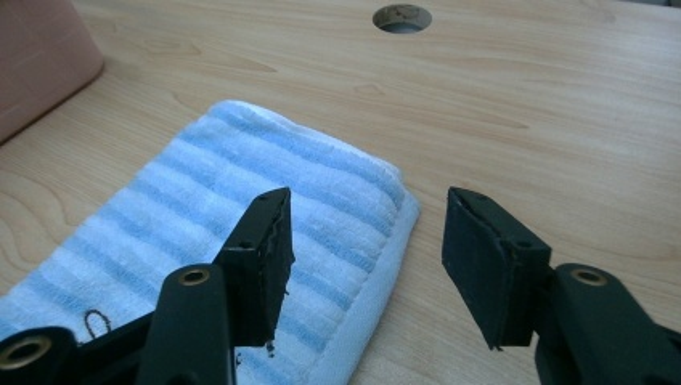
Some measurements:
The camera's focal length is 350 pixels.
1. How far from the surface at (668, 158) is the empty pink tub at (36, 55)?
Best guess: 38.2 centimetres.
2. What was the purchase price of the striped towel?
The photo does not reveal what the towel cost.
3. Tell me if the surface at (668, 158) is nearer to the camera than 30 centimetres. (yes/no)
yes
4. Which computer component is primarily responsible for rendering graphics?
The graphics processing unit (GPU)
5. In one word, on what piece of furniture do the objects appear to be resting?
Table
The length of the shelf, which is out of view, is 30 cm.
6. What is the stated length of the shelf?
30 cm
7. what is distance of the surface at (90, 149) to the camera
Close to 22.0 centimetres.
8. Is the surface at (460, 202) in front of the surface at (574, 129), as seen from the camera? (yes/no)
yes
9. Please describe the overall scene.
A folded towel with light and darker blue stripes lies on a surface with a pale wood grain, which has a round hole near the top of the view. Two black gripper fingers reach in from the bottom, and part of a pinkish object is visible at the upper left.
